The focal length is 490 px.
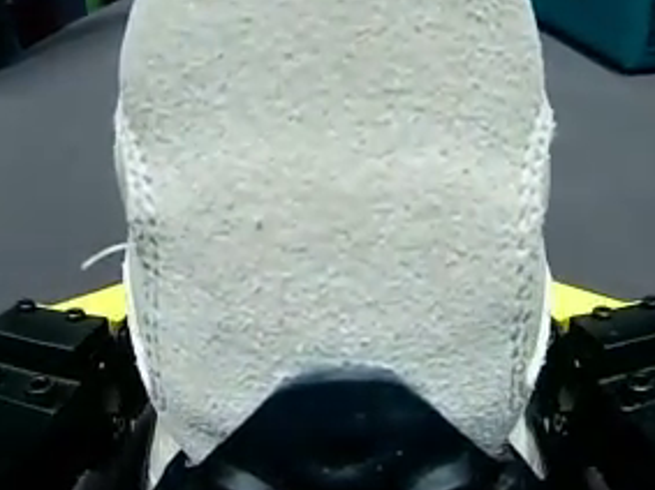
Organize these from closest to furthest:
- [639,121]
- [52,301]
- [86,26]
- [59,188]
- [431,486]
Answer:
[431,486] < [52,301] < [59,188] < [639,121] < [86,26]

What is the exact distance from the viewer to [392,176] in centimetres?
6.3

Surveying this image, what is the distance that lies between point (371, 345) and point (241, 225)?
0.024 meters

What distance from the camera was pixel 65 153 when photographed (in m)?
0.262

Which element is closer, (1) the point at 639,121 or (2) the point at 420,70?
(2) the point at 420,70

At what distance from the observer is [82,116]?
0.309 meters

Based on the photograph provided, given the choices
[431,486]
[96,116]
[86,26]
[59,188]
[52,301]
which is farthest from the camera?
[86,26]

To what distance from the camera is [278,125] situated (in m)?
0.062

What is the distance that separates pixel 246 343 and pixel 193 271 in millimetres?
12

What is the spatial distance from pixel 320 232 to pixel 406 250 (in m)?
0.011

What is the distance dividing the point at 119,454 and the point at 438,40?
0.090m

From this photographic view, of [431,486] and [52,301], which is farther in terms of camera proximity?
[52,301]

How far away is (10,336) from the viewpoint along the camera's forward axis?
7.3 centimetres

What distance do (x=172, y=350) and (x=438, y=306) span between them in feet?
0.128

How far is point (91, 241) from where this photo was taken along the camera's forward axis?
19.2cm

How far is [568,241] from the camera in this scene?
17.4 cm

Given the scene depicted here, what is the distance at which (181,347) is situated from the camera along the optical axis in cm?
7.0

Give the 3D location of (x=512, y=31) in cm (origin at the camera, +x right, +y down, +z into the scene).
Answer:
(2.7, -2.9, 6.1)

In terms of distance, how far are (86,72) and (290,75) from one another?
1.391ft

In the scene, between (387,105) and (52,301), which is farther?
(52,301)

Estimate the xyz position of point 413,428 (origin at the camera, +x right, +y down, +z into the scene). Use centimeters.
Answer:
(1.1, 2.5, 6.1)

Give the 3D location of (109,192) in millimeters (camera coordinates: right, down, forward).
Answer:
(-106, -21, 224)

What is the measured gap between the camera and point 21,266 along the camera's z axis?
177mm
